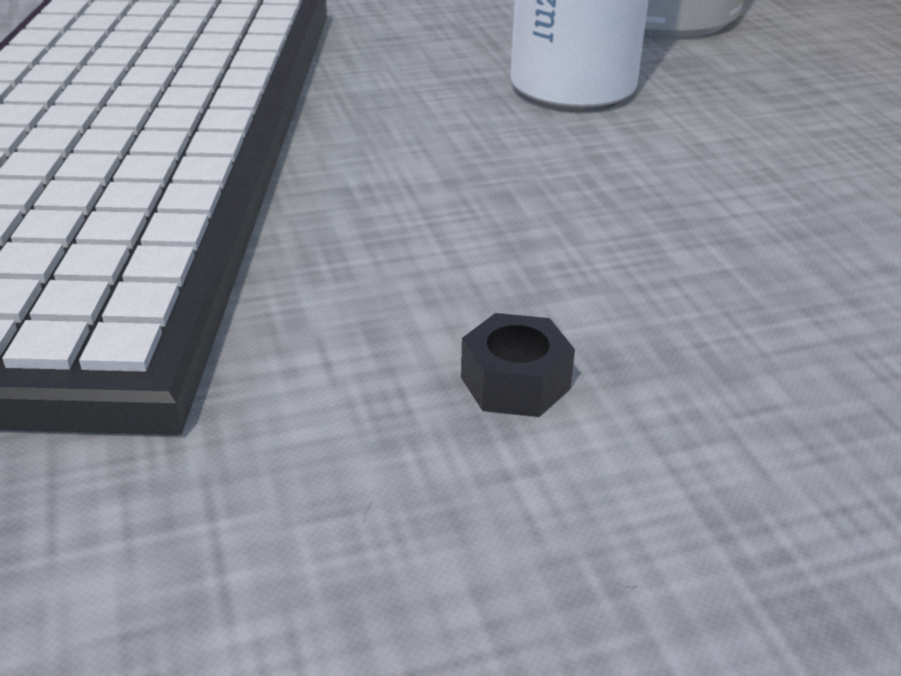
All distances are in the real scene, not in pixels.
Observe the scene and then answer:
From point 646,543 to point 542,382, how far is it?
0.049 meters

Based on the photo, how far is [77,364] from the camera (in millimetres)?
255

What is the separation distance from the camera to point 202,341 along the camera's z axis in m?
0.271

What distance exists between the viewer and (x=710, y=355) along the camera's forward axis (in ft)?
0.937

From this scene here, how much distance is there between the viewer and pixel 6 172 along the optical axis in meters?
0.330

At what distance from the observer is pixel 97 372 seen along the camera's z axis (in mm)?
253

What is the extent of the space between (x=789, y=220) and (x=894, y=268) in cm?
3.9

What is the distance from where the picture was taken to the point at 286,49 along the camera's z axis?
1.403ft

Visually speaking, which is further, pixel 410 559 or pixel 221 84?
pixel 221 84

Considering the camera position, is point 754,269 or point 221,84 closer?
point 754,269

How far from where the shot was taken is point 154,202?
32.0 cm

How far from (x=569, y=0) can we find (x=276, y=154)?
125 mm

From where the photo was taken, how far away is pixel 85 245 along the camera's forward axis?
0.295 metres

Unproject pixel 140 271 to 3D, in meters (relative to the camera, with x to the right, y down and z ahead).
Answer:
(-0.086, -0.018, 0.284)

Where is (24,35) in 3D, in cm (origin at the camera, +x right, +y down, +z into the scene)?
(-17.8, -12.7, 42.8)

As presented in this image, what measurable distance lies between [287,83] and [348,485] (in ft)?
0.692

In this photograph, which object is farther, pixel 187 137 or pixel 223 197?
pixel 187 137
